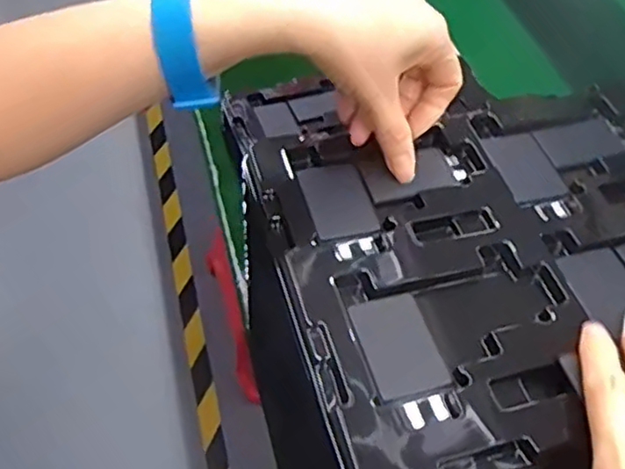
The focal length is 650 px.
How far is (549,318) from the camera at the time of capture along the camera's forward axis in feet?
1.07

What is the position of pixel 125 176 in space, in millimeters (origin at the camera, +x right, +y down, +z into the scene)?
(-383, -119, 1337)

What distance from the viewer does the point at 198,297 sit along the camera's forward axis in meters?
1.46

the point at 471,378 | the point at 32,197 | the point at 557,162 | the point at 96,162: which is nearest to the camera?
the point at 471,378

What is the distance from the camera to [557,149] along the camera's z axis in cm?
41.0

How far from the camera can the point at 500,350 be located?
314 mm

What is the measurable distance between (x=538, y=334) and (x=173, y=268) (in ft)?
4.12

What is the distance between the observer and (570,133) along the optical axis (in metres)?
0.42

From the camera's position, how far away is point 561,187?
391 mm

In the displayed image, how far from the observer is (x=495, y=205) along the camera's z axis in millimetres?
377

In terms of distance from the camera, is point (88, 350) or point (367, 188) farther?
point (88, 350)

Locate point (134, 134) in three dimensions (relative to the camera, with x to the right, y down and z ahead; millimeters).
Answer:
(-427, -239, 1573)

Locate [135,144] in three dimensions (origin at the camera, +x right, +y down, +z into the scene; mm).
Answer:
(-417, -212, 1544)

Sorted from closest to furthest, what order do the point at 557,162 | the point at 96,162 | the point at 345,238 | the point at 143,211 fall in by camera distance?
the point at 345,238
the point at 557,162
the point at 96,162
the point at 143,211

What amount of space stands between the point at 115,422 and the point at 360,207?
736mm

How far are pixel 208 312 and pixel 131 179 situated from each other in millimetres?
329

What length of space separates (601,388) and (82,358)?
806 millimetres

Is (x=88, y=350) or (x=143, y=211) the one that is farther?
(x=143, y=211)

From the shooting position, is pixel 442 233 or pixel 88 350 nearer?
pixel 442 233

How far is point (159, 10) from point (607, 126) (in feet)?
0.95

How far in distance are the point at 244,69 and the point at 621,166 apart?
696 mm

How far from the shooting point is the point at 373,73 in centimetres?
34.3

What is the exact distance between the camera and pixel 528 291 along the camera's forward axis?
352mm
